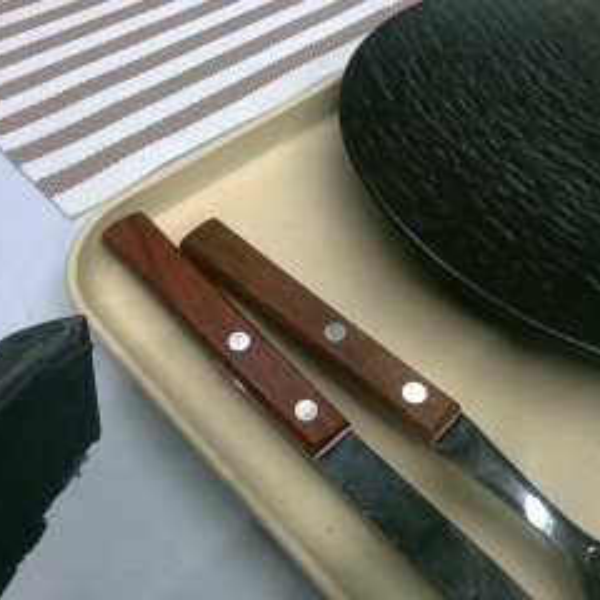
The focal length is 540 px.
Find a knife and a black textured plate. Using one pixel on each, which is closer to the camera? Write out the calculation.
Knife: at (453, 563), depth: about 12.4 cm
Black textured plate: at (593, 143), depth: about 20.7 cm
Comparison: 12.4 < 20.7
Closer to the camera: knife
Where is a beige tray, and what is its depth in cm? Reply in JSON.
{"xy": [271, 181], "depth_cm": 20.2}
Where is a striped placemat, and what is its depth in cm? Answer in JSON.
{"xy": [101, 86], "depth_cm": 23.8}
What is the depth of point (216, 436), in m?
0.144
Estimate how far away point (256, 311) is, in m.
0.162
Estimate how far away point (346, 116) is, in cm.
19.0
